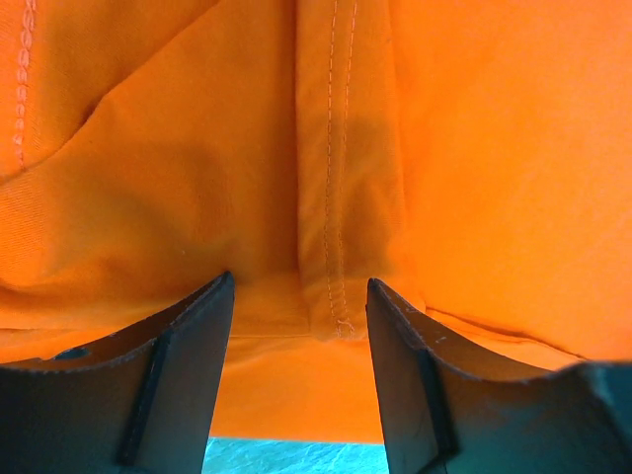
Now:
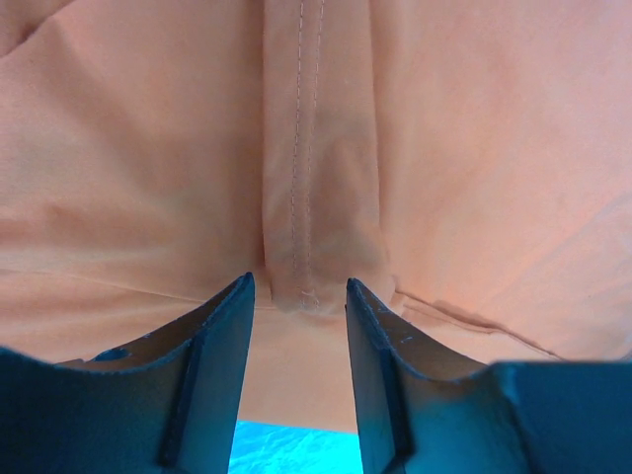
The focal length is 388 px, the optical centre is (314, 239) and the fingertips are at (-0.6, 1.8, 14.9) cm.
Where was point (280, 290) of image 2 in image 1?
[317, 320]
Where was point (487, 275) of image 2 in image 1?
[514, 285]
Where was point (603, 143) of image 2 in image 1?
[627, 150]
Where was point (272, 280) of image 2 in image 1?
[308, 311]
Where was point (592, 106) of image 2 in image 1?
[614, 116]
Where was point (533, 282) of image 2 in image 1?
[561, 289]
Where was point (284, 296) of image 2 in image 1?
[321, 326]
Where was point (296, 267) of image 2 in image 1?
[331, 297]
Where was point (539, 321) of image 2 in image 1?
[568, 327]
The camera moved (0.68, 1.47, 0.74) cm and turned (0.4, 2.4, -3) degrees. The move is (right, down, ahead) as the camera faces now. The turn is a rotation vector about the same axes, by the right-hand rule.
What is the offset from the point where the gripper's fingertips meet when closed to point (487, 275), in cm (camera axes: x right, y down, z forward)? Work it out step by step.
Same point in image 1: (514, 285)
Lens distortion: small
With the camera's turn undone = (514, 285) rotated by (-0.4, -2.4, 3) degrees = (491, 297)
Shift in y = 297 − 275 = 22 px
Pixels from centre = 297 − 239 = 58 px
Depth = (focal length × move down − pixels from centre × move ahead) / shift = (388 × 1.47 − 58 × 0.74) / 22 = (570.36 − 42.92) / 22 = 527.44 / 22 = 24.0 cm
Right of the camera = (x − centre x) × depth / focal length = (487 − 314) × 24.0 / 388 = 10.7 cm
Down from the camera = (y − centre y) × depth / focal length = (275 − 239) × 24.0 / 388 = 2.2 cm
Offset = (right, down, depth) − fingertips = (10.7, 2.2, 24.0) − (-0.6, 1.8, 14.9) = (11.3, 0.4, 9.1) cm
Between the fingers? no
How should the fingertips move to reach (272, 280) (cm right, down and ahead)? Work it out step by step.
Same point in image 1: (308, 311)
Lens distortion: small
With the camera's turn undone = (308, 311) rotated by (-0.4, -2.4, 3) degrees = (288, 313)
Shift in y = 313 − 280 = 33 px
Pixels from centre = 313 − 239 = 74 px
Depth = (focal length × move down − pixels from centre × move ahead) / shift = (388 × 1.47 − 74 × 0.74) / 33 = (570.36 − 54.76) / 33 = 515.6 / 33 = 15.6 cm
Right of the camera = (x − centre x) × depth / focal length = (272 − 314) × 15.6 / 388 = -1.7 cm
Down from the camera = (y − centre y) × depth / focal length = (280 − 239) × 15.6 / 388 = 1.6 cm
Offset = (right, down, depth) − fingertips = (-1.7, 1.6, 15.6) − (-0.6, 1.8, 14.9) = (-1.1, -0.2, 0.7) cm
Between the fingers? yes
